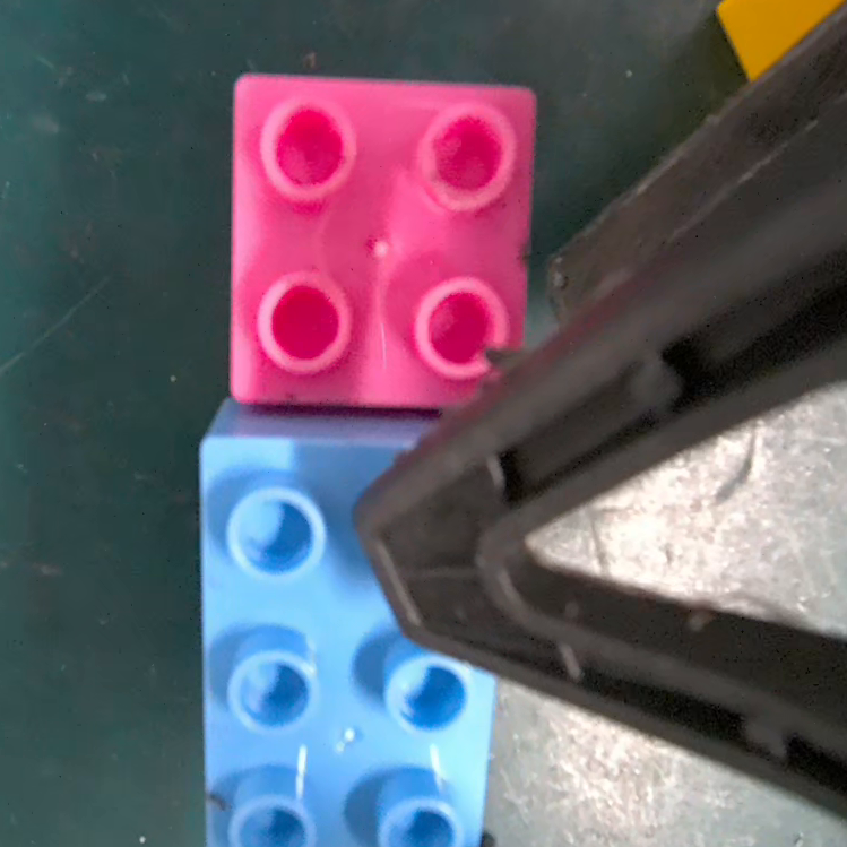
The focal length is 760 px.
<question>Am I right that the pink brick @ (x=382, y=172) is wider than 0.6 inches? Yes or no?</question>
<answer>Yes.</answer>
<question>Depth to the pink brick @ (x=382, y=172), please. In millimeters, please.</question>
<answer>Roughly 81 millimeters.</answer>
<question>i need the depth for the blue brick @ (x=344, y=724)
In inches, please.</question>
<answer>Roughly 3.4 inches.</answer>
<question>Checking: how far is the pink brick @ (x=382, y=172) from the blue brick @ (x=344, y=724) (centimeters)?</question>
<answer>Roughly 5.7 centimeters.</answer>
